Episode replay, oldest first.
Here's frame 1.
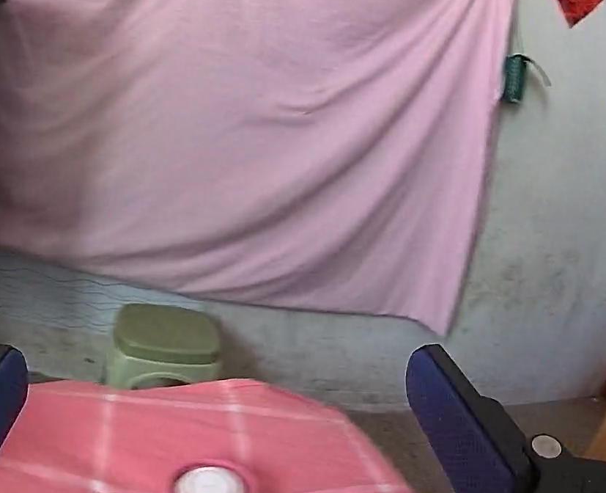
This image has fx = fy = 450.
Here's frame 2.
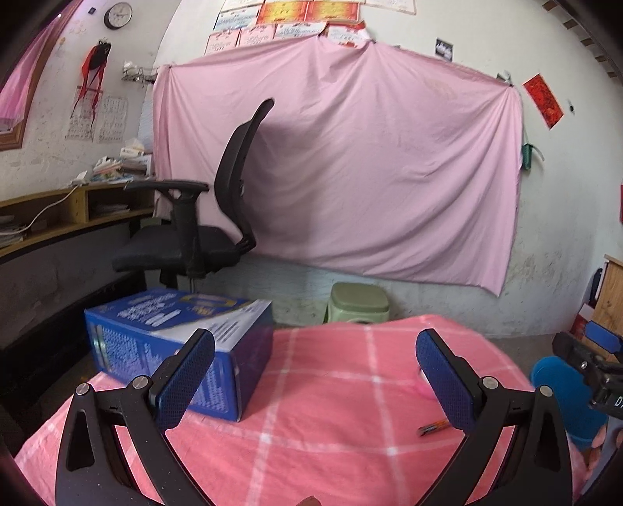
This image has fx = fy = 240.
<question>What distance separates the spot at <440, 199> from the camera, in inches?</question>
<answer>Roughly 35.9 inches from the viewpoint.</answer>
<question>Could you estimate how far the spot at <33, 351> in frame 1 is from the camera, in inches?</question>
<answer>41.0 inches from the camera.</answer>
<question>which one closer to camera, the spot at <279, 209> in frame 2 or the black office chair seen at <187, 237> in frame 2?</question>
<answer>The black office chair seen at <187, 237> in frame 2, it seems.</answer>
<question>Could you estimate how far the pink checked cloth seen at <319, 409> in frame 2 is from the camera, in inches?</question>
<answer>7.5 inches from the camera.</answer>
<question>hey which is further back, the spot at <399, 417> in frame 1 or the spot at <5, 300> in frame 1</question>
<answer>The spot at <399, 417> in frame 1, I'd say.</answer>
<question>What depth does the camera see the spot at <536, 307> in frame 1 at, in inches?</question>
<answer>Maybe 57.4 inches.</answer>
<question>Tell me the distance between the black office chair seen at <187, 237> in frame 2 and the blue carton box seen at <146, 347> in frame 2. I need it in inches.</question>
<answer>About 18.3 inches apart.</answer>
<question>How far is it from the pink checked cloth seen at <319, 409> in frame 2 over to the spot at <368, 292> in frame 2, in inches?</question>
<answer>That's roughly 32.4 inches.</answer>
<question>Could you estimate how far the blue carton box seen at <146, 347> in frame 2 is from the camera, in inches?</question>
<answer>Its depth is about 6.2 inches.</answer>
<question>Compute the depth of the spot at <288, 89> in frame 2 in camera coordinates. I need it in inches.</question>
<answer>It's about 33.8 inches away.</answer>
